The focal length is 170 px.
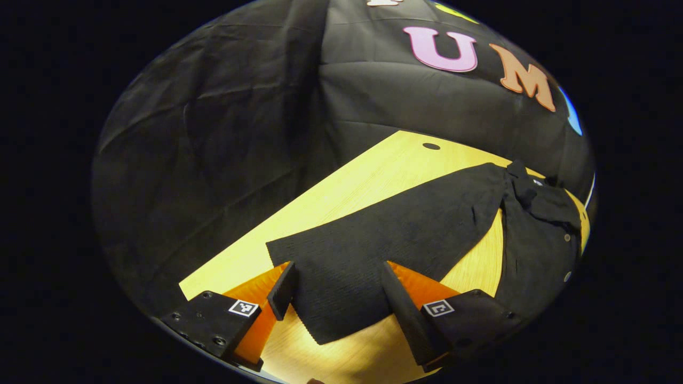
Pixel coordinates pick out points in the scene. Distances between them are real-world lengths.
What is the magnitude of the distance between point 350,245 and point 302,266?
0.05 meters

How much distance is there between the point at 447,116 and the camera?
1.536ft

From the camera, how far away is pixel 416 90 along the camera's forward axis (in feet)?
1.54

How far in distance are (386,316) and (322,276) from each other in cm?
6.6

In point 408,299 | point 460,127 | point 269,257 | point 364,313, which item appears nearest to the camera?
point 408,299

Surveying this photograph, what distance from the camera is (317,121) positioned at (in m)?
0.66

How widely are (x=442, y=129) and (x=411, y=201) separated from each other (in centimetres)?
49.7

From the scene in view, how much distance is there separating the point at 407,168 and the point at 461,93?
490 millimetres

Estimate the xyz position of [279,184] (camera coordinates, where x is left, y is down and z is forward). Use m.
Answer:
(0.220, -0.038, 0.571)

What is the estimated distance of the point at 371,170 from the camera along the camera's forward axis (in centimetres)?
29.0

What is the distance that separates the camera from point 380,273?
0.13m

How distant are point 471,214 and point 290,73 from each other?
0.66 m

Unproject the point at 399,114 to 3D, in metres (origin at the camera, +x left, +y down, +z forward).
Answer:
(-0.222, -0.342, 0.551)

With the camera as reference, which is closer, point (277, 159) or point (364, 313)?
point (364, 313)

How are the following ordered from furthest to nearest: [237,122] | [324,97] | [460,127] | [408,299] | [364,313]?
[324,97] > [460,127] > [237,122] > [364,313] > [408,299]

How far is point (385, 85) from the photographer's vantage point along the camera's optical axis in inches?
19.97

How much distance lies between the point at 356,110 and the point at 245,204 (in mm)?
578

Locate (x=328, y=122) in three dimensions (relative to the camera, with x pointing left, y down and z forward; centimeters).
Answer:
(5.8, -36.3, 69.5)

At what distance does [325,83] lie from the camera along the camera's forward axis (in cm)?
58.7

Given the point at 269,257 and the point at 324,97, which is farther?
the point at 324,97

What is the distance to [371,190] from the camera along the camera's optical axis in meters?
0.24

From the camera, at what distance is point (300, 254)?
0.15 m
